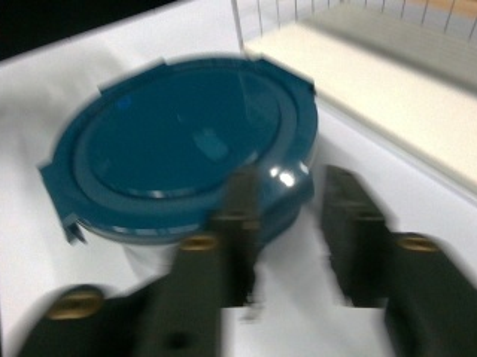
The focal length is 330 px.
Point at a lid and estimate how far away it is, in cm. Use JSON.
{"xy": [203, 116], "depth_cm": 18.0}
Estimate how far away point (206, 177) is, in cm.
14.7
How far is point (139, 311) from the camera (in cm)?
6.7
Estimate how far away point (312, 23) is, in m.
0.365
